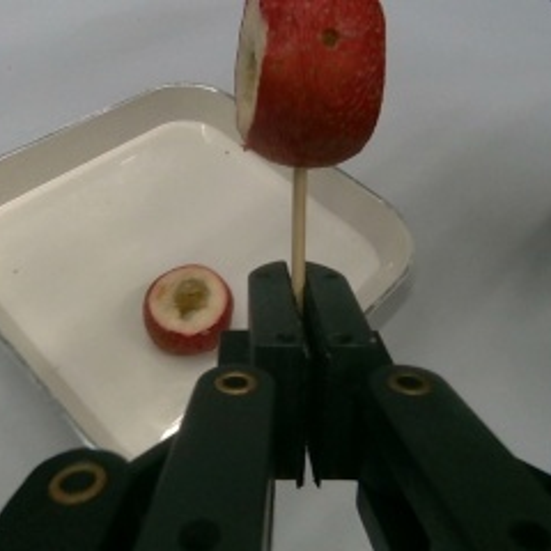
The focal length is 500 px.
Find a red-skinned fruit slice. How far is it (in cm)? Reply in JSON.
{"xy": [189, 301], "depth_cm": 17.3}
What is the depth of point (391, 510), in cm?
6.7
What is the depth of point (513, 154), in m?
0.27
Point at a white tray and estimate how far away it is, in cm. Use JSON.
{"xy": [134, 196], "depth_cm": 22.2}
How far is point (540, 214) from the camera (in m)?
0.25
